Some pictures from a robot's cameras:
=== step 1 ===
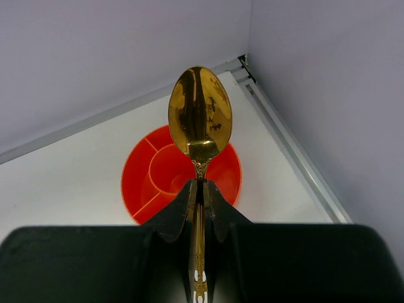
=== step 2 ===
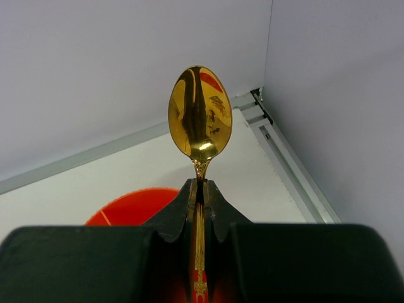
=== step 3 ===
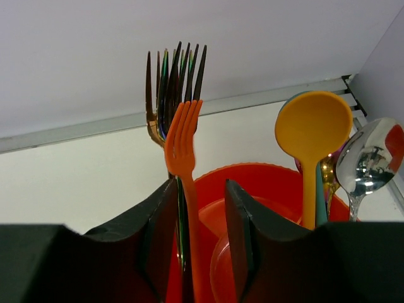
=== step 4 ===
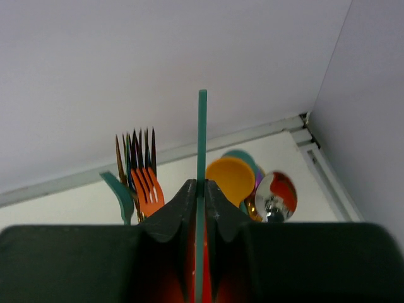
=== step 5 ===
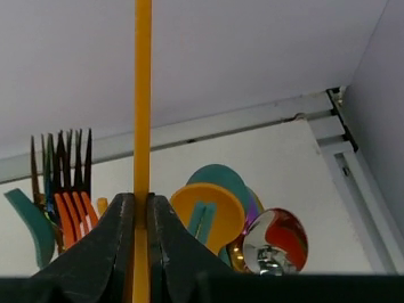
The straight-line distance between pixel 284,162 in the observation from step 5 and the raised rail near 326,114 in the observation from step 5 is 8.3cm.
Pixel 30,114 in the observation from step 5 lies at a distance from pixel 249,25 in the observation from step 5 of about 19.9cm.
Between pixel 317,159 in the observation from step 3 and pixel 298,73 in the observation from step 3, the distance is 23.1cm.
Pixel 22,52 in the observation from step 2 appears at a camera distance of 24.4cm.
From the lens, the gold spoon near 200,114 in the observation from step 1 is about 12.6cm away.
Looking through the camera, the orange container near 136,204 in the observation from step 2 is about 21.8cm away.
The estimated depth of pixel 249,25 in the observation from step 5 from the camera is 35.8cm.
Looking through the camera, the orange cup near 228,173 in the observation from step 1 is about 31.4cm away.
